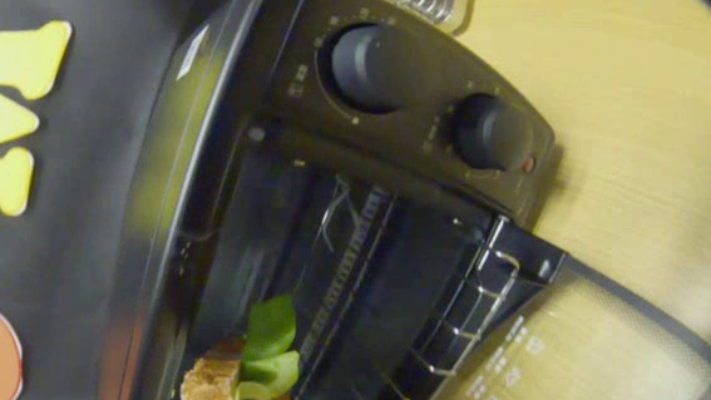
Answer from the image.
<question>Pixel (100, 290) is it farther from camera than pixel (267, 25)?</question>
<answer>yes</answer>
<question>Distance to pixel (57, 371) exceeds distance to pixel (358, 172) by how much (centimetres)? Leave out the unit.</question>
<answer>34.7</answer>
<question>Determine whether pixel (385, 142) or pixel (72, 40) is closer to the camera.</question>
<answer>pixel (385, 142)</answer>
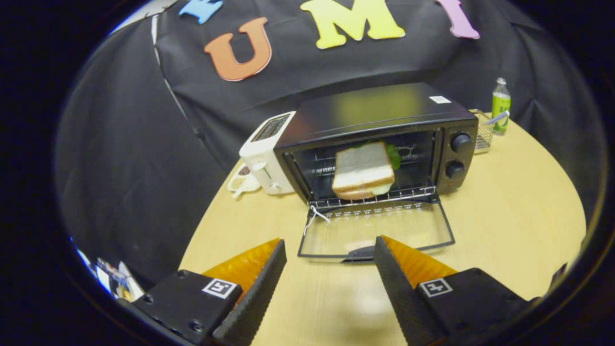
<question>Pixel (414, 269) is it farther from camera than pixel (288, 198)?</question>
<answer>no</answer>
<question>Distance to the small patterned dish at (241, 180) exceeds distance to pixel (260, 142) by how much (centimetres)? Leave out the unit.</question>
<answer>16.1</answer>
<question>Determine whether pixel (445, 68) or pixel (477, 226) is closer to the camera.</question>
<answer>pixel (477, 226)</answer>
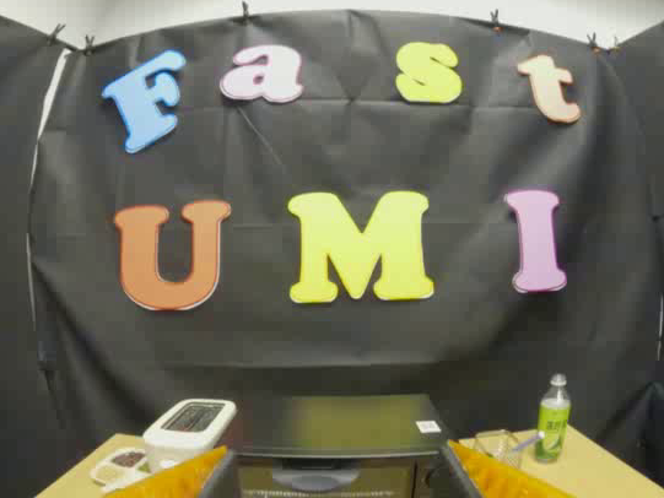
<question>The green bottle at (552, 418) is it farther from camera than the black toaster oven at (339, 464)?</question>
<answer>yes</answer>
<question>Distance to pixel (303, 301) exceeds distance to the white toaster at (189, 428) by how much (centimetres)? Leave out the unit.</question>
<answer>38.8</answer>
